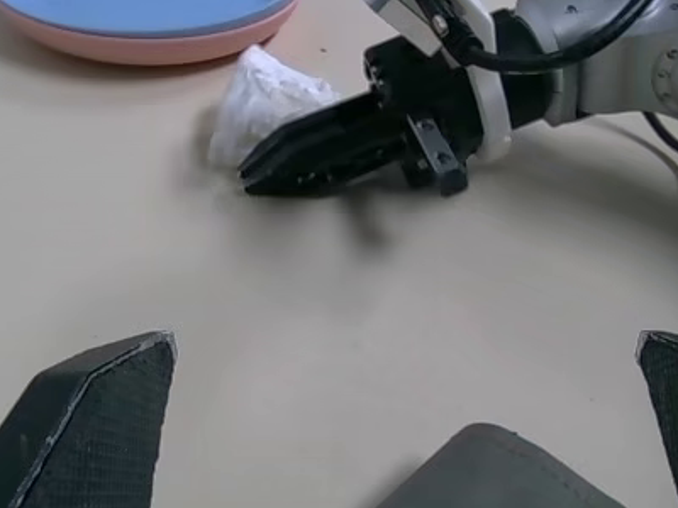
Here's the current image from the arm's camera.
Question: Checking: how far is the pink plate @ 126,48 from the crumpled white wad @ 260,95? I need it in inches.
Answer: 3.5

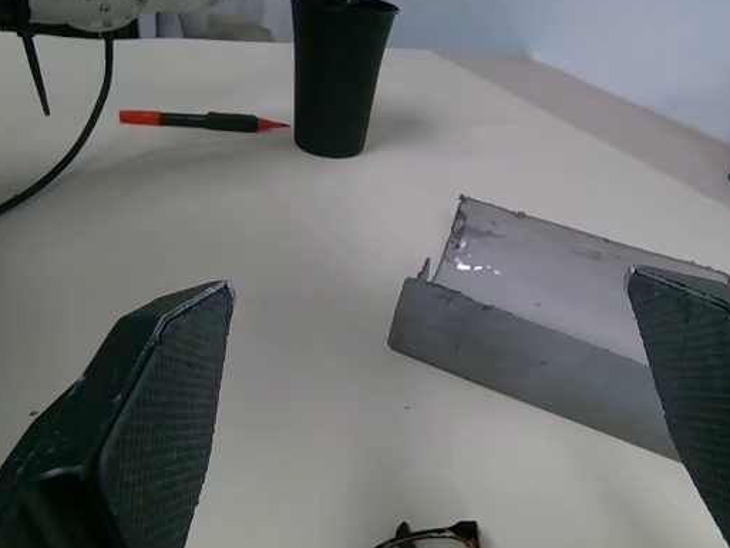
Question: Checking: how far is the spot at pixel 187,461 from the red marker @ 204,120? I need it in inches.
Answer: 16.9

